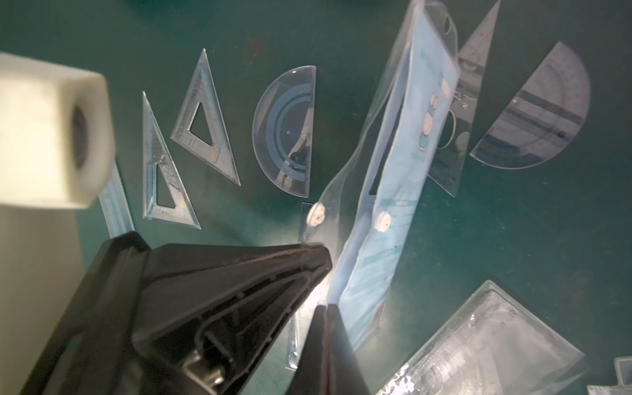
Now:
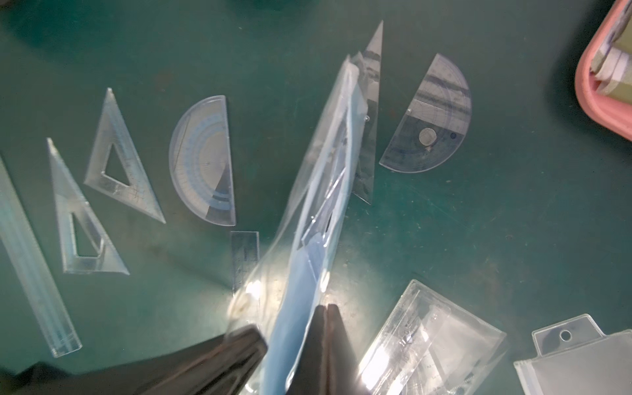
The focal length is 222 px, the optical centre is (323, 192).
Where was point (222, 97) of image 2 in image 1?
[313, 67]
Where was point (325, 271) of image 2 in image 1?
[393, 256]
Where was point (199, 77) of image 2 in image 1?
[292, 45]
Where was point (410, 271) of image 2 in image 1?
[486, 271]
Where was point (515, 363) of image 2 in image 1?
[590, 387]
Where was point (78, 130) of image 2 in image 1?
[171, 87]
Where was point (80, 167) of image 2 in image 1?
[168, 122]
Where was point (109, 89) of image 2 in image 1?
[203, 50]
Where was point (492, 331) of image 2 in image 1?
[569, 349]
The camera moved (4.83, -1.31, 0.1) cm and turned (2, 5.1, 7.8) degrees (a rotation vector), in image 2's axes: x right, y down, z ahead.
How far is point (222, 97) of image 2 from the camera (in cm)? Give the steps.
Same point in image 1: (313, 67)
Lens distortion: small, but non-square pixels can throw off triangulation
Estimated depth: about 19.1 cm
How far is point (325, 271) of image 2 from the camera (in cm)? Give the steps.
Same point in image 1: (393, 256)
Lens distortion: small
Without the rotation = (393, 256) rotated by (-2, -5.1, -7.8) degrees = (381, 254)
Parallax in x = 381 - 325 = 56 px
Pixels from centre = 381 - 323 = 58 px
Depth = (focal length * move right - pixels from centre * move ahead) / parallax = (222 * 4.83 - 58 * 0.1) / 56 = (1072.26 - 5.8) / 56 = 1066.46 / 56 = 19.0 cm
